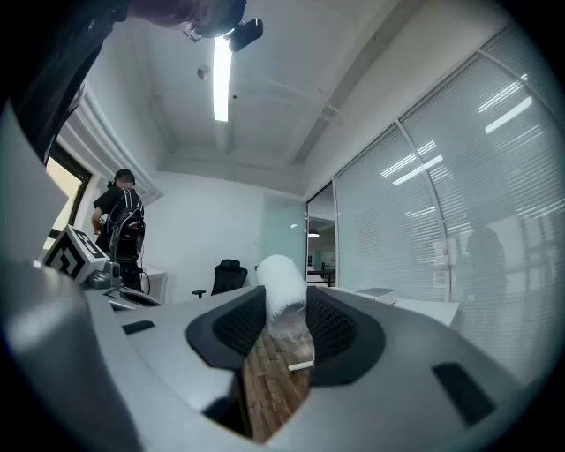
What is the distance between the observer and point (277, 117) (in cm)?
185.2

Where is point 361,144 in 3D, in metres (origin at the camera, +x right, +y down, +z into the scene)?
(0.827, -0.840, 1.217)

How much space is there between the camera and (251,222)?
2123mm

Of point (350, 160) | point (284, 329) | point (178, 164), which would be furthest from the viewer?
point (178, 164)

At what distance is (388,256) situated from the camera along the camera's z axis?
34.01 inches

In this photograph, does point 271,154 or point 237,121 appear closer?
point 237,121

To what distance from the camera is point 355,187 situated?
131.7cm

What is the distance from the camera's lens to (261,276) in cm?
11.9

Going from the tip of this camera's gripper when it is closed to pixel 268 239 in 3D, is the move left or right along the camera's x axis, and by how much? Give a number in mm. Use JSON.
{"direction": "left", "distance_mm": 259}

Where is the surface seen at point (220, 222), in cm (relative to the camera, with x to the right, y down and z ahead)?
(-102.6, 0.6, 198.6)

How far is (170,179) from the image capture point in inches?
73.98

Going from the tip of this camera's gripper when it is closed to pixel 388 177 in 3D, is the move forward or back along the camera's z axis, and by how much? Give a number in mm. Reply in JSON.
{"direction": "forward", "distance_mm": 820}

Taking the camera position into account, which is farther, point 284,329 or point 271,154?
point 271,154

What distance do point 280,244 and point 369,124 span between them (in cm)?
202.6

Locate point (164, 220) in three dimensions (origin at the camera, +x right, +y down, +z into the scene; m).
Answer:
(-1.925, -0.022, 1.707)

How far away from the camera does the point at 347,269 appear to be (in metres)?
1.269

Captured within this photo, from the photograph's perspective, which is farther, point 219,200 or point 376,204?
point 219,200

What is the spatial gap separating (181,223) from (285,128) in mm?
2345

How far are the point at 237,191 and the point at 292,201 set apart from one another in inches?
40.04

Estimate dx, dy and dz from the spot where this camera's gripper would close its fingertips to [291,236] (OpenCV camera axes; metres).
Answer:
(0.119, 0.196, 2.165)

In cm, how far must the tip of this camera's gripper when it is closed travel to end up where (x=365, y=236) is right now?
127.2

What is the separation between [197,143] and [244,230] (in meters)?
2.035

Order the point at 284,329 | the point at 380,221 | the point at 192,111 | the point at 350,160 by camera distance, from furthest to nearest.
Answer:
the point at 192,111
the point at 350,160
the point at 380,221
the point at 284,329

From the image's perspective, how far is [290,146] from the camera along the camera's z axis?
7.619 ft

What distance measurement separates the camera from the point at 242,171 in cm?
240.1

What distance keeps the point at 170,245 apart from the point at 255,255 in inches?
52.97

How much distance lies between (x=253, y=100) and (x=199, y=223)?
2.057 meters
